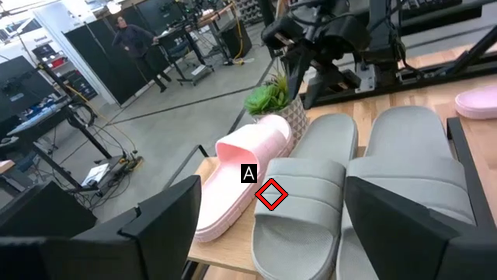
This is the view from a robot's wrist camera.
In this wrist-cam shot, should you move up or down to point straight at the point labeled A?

Down.

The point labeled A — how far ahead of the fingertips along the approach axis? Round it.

Approximately 16 cm.

